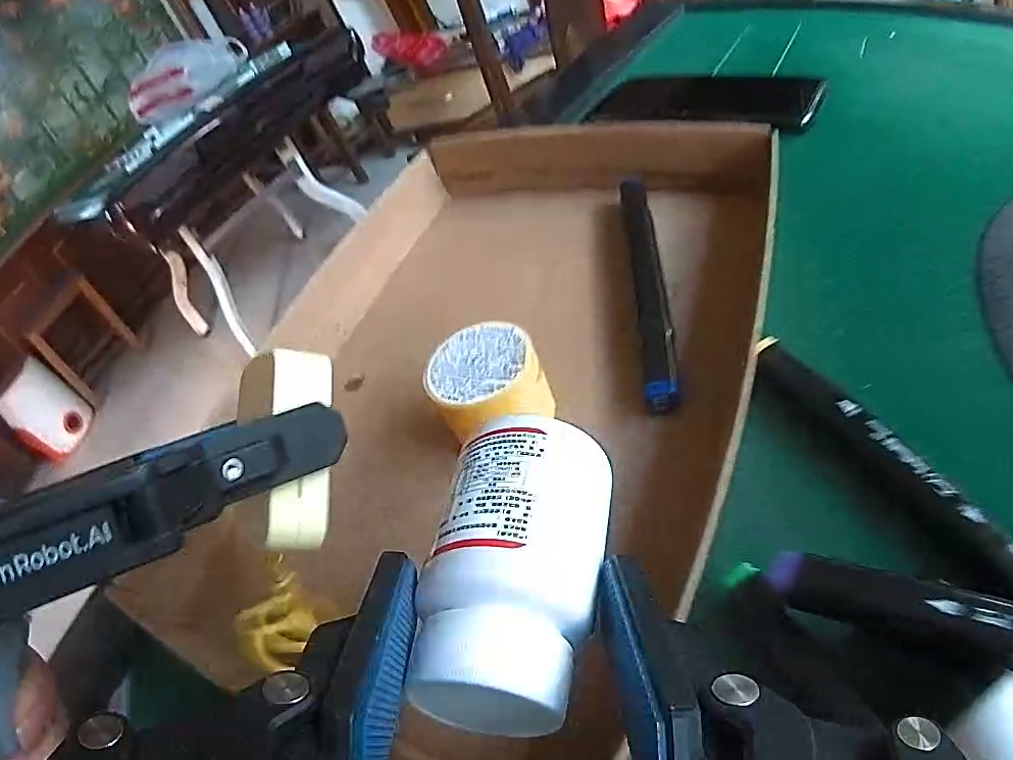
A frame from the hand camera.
Is it false or true that the white pill bottle at (510, 576) lies on the side of the black phone at (781, 102) opposite the right? true
Packing a shelf left to right in the order shown in the photo, does the black phone at (781, 102) go in before or after the white pill bottle at (510, 576)? after
Calling sorted(objects, key=lambda o: o.y) on pixel coordinates with y pointing down, which is last, the black phone at (781, 102) or the white pill bottle at (510, 576)? the white pill bottle
